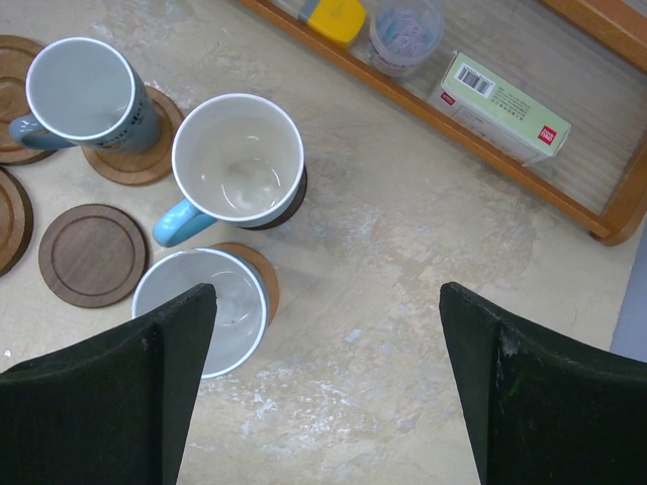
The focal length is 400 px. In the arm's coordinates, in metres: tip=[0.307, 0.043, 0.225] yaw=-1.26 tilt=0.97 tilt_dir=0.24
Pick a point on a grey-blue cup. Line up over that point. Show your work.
Grey-blue cup: at (88, 100)
Where the gripper would land: (308, 282)
Gap right in the picture ≈ -0.173 m
Gap up in the picture ≈ 0.144 m
Picture right, in the arm's axes = (cos(yaw), sin(yaw)) = (cos(-1.26), sin(-1.26)) = (0.306, -0.952)
Picture up, in the arm's axes = (-sin(yaw), cos(yaw)) = (0.952, 0.306)
Move = gap right × picture right + gap up × picture up = -0.173 × (0.306, -0.952) + 0.144 × (0.952, 0.306) = (0.084, 0.209) m
Target = tip + move = (0.307, 0.043) + (0.084, 0.209) = (0.391, 0.252) m
Distance to move = √(0.084² + 0.209²) = 0.225 m
Lined up before the move (within 0.02 m)? 0.225 ≥ 0.02, so no
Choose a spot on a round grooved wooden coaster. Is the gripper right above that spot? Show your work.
Round grooved wooden coaster: at (18, 51)
Where the gripper would land: (308, 282)
Gap right in the picture ≈ -0.248 m
Gap up in the picture ≈ 0.199 m
Picture right, in the arm's axes = (cos(yaw), sin(yaw)) = (cos(-1.26), sin(-1.26)) = (0.306, -0.952)
Picture up, in the arm's axes = (-sin(yaw), cos(yaw)) = (0.952, 0.306)
Move = gap right × picture right + gap up × picture up = -0.248 × (0.306, -0.952) + 0.199 × (0.952, 0.306) = (0.114, 0.297) m
Target = tip + move = (0.307, 0.043) + (0.114, 0.297) = (0.421, 0.340) m
Distance to move = √(0.114² + 0.297²) = 0.318 m
Lined up (within 0.02 m)? 0.318 ≥ 0.02, so no
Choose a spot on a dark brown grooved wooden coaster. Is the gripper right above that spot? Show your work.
Dark brown grooved wooden coaster: at (93, 253)
Where the gripper would land: (308, 282)
Gap right in the picture ≈ -0.186 m
Gap up in the picture ≈ 0.027 m
Picture right, in the arm's axes = (cos(yaw), sin(yaw)) = (cos(-1.26), sin(-1.26)) = (0.306, -0.952)
Picture up, in the arm's axes = (-sin(yaw), cos(yaw)) = (0.952, 0.306)
Move = gap right × picture right + gap up × picture up = -0.186 × (0.306, -0.952) + 0.027 × (0.952, 0.306) = (-0.031, 0.185) m
Target = tip + move = (0.307, 0.043) + (-0.031, 0.185) = (0.276, 0.228) m
Distance to move = √((-0.031)² + 0.185²) = 0.188 m
Lined up (within 0.02 m)? 0.188 ≥ 0.02, so no
